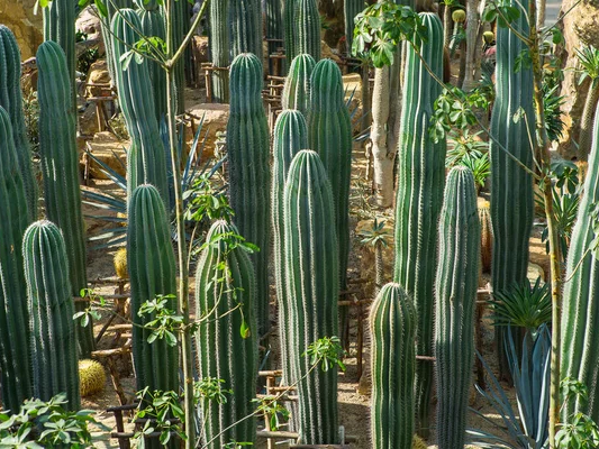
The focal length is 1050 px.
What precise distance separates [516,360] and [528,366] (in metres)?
0.54

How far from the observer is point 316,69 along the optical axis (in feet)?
27.6

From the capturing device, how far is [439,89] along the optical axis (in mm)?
7888

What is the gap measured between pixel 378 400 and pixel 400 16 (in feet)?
10.4

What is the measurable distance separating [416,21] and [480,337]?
5.09 meters

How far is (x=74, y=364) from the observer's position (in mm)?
7365

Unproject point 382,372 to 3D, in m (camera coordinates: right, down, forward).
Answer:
(0.54, 0.97, 6.87)

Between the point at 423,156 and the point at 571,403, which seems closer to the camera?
the point at 571,403

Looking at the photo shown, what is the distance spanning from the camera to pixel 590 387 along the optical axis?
642cm

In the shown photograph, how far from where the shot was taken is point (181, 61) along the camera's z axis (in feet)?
47.2

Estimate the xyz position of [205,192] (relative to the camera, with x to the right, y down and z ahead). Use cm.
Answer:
(-48, -16, 539)

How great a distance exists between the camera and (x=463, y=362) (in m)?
7.61

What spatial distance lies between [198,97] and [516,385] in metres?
9.79

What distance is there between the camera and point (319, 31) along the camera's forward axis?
12811 mm

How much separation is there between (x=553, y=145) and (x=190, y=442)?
1043 centimetres

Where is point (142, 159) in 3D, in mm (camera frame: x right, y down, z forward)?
(-1323, -543, 8836)

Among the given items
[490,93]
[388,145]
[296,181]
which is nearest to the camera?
[490,93]

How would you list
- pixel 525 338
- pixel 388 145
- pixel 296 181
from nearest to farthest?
pixel 296 181, pixel 525 338, pixel 388 145

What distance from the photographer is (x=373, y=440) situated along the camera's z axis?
23.6 ft

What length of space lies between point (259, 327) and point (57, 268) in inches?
99.3

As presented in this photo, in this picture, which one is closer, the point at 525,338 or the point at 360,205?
the point at 525,338

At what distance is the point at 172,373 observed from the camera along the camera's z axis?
7.46 m

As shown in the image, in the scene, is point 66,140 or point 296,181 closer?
point 296,181
